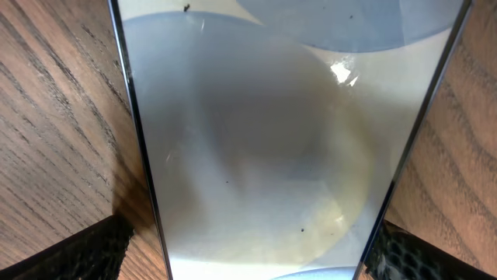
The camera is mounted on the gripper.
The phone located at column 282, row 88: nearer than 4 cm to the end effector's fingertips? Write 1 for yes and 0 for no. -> 0
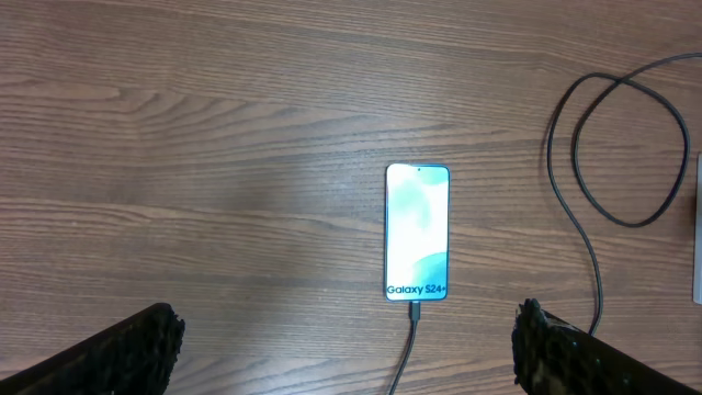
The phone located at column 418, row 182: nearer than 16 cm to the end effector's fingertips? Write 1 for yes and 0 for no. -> 0
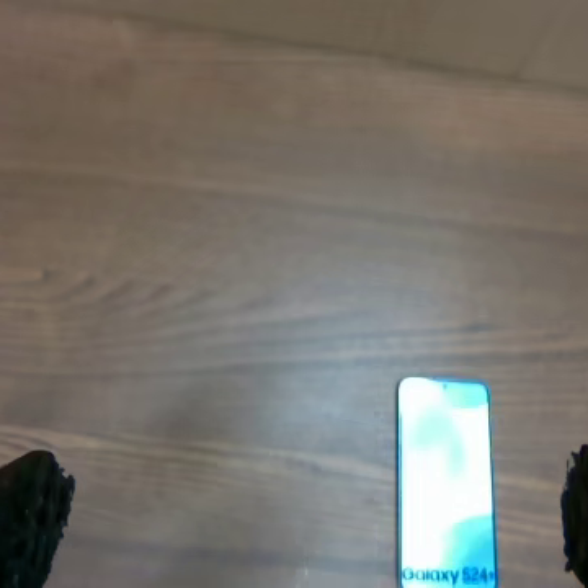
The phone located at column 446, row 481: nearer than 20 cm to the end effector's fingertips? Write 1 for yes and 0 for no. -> 0
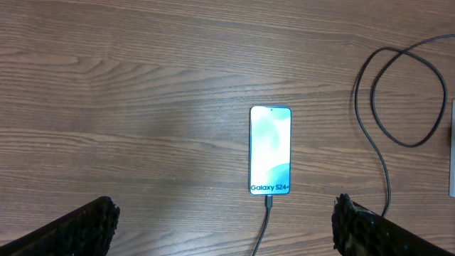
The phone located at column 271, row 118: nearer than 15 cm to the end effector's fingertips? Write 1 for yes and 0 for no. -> 0
